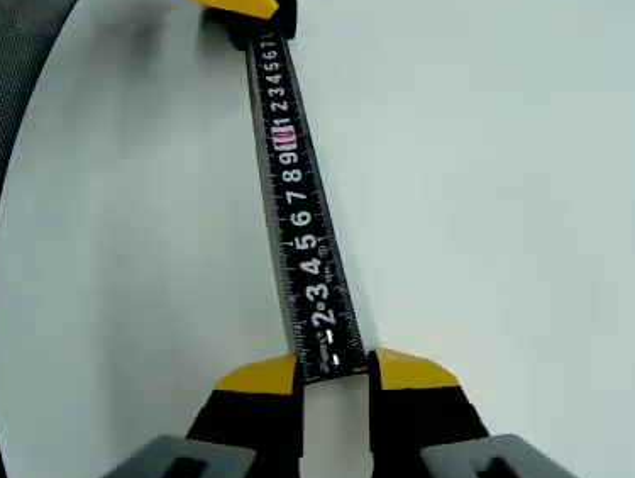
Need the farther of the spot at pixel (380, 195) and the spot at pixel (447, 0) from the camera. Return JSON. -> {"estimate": "spot at pixel (447, 0)"}
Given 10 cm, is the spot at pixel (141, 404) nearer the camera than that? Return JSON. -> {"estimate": false}
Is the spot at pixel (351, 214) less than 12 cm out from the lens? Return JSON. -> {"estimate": false}
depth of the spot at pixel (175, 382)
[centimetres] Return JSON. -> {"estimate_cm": 13}
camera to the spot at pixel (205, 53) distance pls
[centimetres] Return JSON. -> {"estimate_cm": 19}
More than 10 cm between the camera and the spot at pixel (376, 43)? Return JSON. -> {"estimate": true}
